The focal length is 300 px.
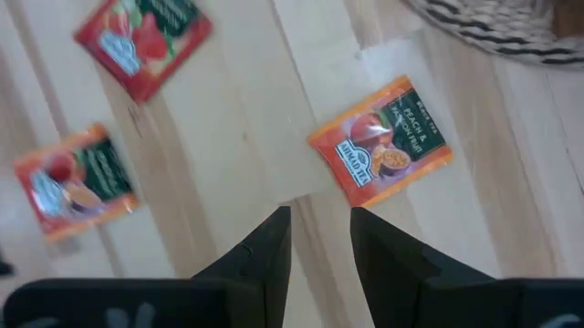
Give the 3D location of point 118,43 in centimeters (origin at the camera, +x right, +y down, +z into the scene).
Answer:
(-11.9, -8.4, 20.0)

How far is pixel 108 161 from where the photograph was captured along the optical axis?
20.9 cm

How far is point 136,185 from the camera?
0.212 m

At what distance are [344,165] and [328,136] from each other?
0.074ft

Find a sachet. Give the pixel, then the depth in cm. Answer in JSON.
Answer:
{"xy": [381, 149], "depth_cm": 20.0}

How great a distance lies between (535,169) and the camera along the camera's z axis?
19.8 cm

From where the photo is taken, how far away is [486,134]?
19.8 cm

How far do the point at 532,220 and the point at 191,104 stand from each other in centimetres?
24.8

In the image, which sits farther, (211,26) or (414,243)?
(211,26)

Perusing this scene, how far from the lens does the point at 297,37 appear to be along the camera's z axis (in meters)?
0.199

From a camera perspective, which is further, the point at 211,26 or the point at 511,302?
the point at 211,26

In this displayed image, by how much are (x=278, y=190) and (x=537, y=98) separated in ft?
0.600

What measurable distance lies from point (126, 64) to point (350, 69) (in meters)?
0.153

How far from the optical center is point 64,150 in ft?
0.688

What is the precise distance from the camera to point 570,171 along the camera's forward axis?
0.648 ft

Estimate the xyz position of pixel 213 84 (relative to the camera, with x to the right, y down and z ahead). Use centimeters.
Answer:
(-5.4, -5.6, 20.4)

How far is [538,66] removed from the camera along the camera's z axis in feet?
0.630

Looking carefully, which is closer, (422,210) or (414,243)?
(414,243)
